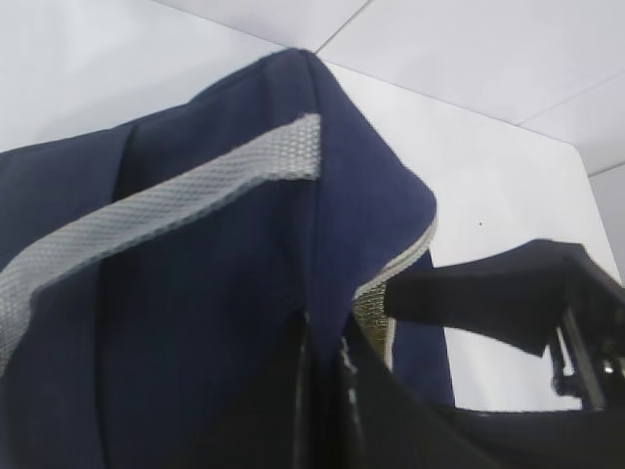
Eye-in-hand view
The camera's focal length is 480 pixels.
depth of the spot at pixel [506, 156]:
28.0 in
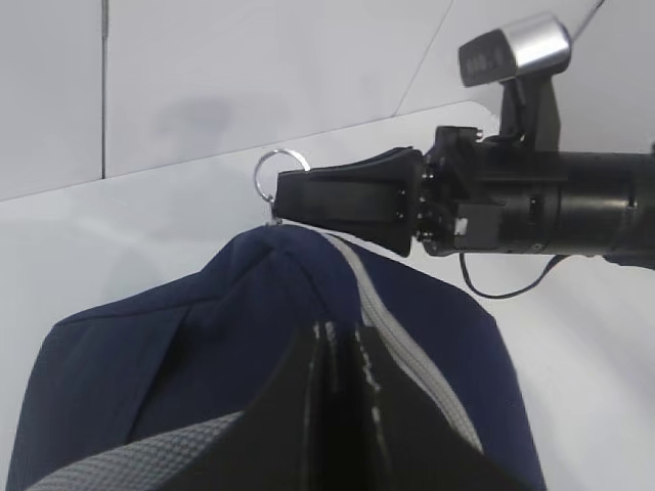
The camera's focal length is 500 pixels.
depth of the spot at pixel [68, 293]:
15.5 in
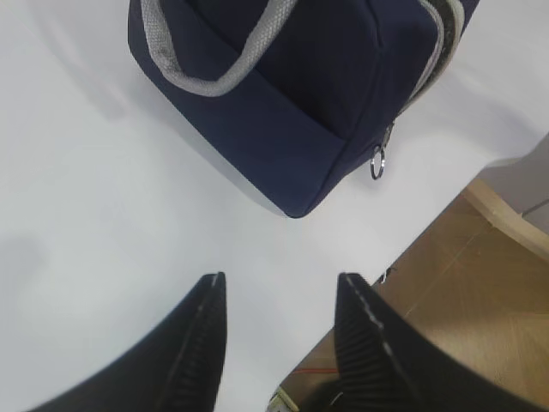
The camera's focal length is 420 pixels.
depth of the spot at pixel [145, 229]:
13.3 in
